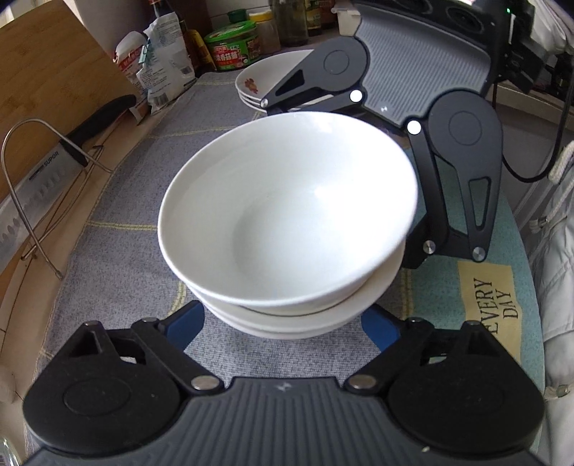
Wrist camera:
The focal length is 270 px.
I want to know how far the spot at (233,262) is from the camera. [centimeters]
13.4 cm.
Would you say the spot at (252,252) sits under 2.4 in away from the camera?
No.
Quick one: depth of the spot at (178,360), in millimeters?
71 mm.
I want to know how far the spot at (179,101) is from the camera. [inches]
14.7 in.
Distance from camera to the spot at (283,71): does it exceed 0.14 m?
Yes.
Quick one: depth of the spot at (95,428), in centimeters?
3.6 cm.
